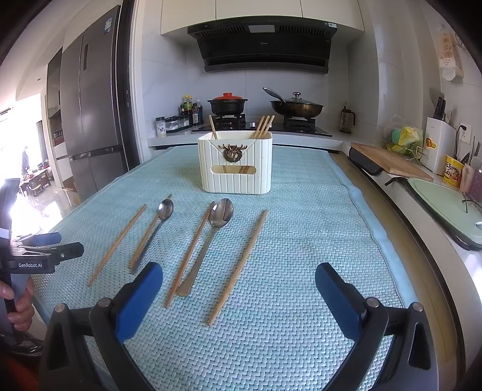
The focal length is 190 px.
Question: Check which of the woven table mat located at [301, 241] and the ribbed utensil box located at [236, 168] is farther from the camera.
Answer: The ribbed utensil box.

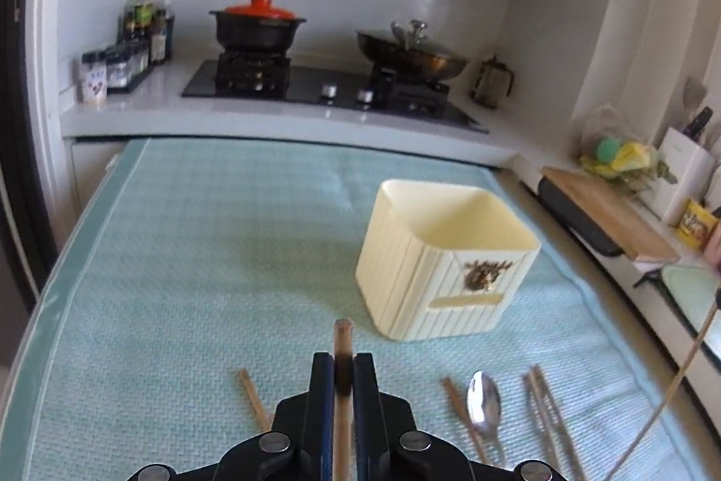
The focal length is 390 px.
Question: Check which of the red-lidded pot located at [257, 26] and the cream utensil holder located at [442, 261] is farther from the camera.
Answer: The red-lidded pot.

